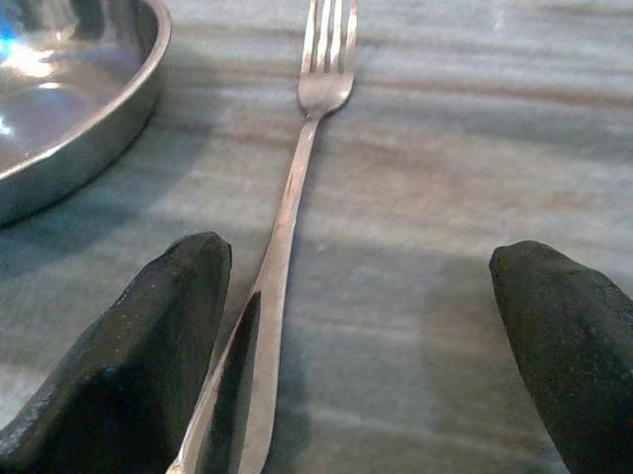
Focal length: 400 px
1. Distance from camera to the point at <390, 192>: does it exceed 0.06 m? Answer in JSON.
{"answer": true}
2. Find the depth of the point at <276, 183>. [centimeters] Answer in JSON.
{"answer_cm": 13}
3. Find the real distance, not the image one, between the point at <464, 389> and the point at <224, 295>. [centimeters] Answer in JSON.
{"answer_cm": 6}
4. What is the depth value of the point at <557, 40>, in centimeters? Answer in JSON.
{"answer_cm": 16}
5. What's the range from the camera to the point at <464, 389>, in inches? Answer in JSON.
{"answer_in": 3}
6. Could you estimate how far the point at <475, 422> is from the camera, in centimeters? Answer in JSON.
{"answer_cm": 8}
